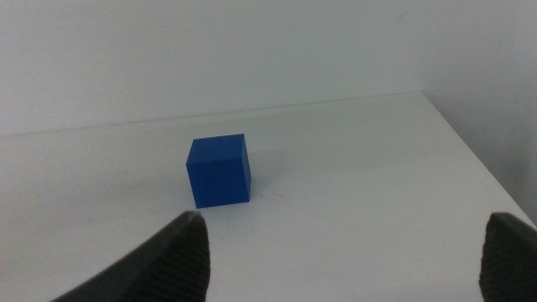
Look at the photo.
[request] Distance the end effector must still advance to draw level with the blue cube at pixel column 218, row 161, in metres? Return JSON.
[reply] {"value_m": 0.29}
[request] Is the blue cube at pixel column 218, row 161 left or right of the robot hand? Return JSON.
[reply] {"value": "left"}
